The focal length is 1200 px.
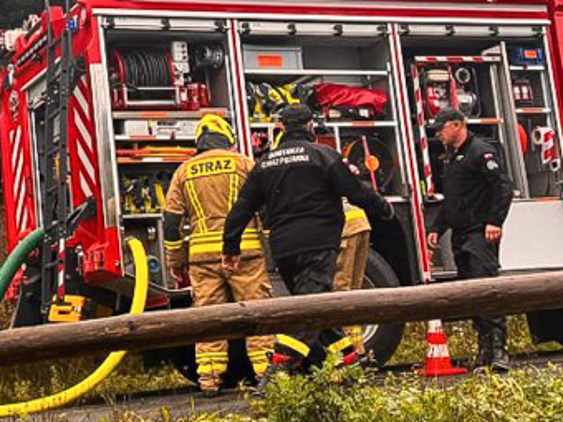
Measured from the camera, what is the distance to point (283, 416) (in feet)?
16.3

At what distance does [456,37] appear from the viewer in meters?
9.72

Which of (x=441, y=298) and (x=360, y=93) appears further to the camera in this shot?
(x=360, y=93)

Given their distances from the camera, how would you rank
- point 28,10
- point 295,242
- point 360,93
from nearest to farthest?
point 295,242, point 360,93, point 28,10

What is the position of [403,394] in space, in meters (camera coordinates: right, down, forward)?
(0.52, 0.79, 5.25)

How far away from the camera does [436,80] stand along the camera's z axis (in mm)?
9720

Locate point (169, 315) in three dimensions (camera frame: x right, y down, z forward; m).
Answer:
(-0.38, 0.35, 4.02)

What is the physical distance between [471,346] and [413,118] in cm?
191

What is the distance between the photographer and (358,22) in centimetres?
925

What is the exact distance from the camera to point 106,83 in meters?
8.18

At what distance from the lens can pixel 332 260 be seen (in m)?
7.90

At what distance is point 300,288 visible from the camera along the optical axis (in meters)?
7.78

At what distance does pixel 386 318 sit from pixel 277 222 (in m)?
3.50

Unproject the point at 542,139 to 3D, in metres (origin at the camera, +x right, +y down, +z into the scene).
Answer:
(2.11, -0.58, 10.01)

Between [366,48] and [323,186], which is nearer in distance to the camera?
[323,186]

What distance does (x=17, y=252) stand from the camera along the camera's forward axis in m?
8.91

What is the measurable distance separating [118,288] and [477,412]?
3.75m

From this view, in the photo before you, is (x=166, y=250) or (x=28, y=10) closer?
(x=166, y=250)

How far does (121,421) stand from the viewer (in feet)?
17.1

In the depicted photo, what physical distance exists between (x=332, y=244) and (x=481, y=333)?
1.27 metres

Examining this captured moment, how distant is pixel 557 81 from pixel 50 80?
421 centimetres

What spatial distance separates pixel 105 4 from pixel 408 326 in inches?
172

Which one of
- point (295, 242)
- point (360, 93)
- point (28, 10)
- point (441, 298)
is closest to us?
point (441, 298)
